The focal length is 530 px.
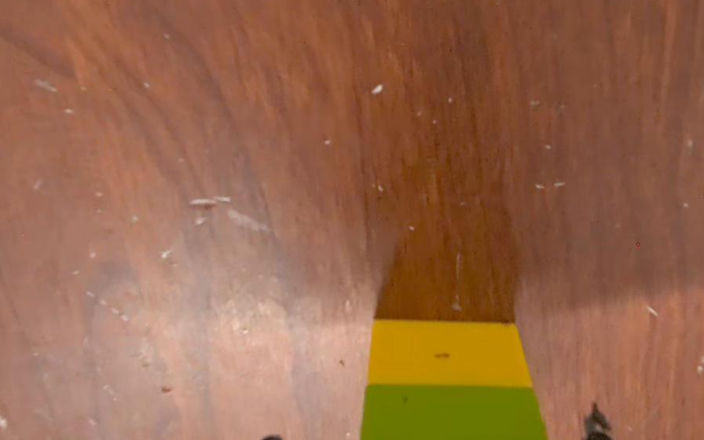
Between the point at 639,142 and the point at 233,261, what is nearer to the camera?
the point at 639,142

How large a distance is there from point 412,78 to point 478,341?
5.1cm

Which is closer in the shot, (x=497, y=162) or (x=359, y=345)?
(x=497, y=162)

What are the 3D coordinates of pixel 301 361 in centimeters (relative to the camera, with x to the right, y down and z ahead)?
(-1.0, 2.8, 12.3)

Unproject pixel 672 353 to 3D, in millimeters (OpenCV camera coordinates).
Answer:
(73, 28, 111)

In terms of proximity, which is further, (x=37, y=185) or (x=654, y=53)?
(x=37, y=185)

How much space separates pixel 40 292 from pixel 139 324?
0.81 inches

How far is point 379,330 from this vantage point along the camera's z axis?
0.114 meters

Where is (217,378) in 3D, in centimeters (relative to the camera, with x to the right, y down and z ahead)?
(-2.8, 3.2, 12.8)

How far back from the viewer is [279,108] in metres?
0.102

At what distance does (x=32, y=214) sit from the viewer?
0.119 meters

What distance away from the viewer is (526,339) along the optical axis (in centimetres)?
11.4

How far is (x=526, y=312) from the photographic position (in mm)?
112

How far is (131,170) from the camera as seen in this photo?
0.112 metres

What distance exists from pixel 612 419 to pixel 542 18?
8.8 centimetres

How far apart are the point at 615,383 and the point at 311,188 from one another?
0.262 ft

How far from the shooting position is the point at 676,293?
0.105 meters

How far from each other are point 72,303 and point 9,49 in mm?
49

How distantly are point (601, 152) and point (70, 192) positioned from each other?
104 mm

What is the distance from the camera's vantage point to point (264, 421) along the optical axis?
0.431 ft

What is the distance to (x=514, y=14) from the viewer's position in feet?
0.292
